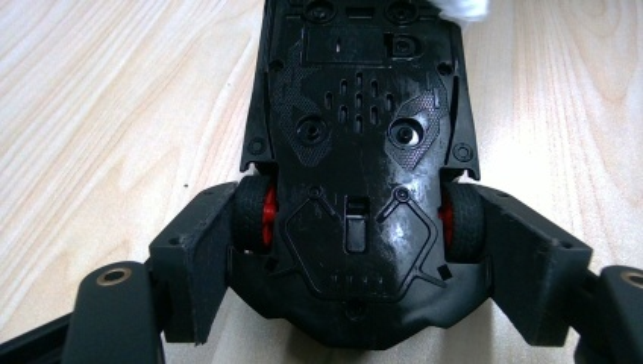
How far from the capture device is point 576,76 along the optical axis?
13.3cm

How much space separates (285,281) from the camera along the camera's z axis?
79mm

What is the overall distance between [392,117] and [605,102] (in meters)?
0.100

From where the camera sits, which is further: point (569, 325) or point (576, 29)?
point (576, 29)

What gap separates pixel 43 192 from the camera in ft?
0.445

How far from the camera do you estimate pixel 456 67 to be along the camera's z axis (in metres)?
0.092

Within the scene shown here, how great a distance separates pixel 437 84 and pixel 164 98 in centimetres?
12.3

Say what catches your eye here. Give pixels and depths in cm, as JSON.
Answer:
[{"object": "black toy car", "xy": [357, 152], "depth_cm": 8.5}]

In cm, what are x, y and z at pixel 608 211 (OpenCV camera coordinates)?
(9.4, 1.0, 10.6)

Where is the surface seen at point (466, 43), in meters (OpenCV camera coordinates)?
(0.066, -0.063, 0.148)

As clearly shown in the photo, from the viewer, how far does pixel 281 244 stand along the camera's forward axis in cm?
8.1

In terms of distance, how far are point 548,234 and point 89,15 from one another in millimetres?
246

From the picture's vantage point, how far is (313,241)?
8.0cm

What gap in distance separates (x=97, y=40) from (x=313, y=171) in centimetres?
17.2

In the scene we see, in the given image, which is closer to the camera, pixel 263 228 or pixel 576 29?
pixel 263 228

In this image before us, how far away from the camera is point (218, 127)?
0.463 ft

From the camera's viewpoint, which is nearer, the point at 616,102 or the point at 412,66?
the point at 412,66

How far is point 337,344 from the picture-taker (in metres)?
0.074
